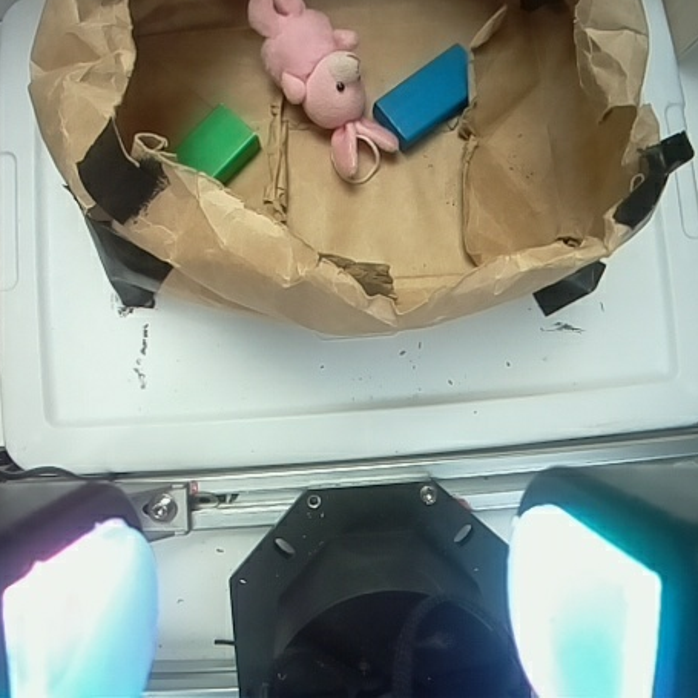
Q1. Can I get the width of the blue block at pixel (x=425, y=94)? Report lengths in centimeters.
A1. 3cm

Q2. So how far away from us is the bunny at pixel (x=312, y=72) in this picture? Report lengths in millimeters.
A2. 258mm

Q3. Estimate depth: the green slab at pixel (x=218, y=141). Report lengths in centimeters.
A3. 27cm

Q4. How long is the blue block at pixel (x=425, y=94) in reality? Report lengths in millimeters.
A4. 58mm

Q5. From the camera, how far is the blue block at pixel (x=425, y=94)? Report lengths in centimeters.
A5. 27cm

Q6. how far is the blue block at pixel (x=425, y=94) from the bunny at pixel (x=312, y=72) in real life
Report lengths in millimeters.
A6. 64mm

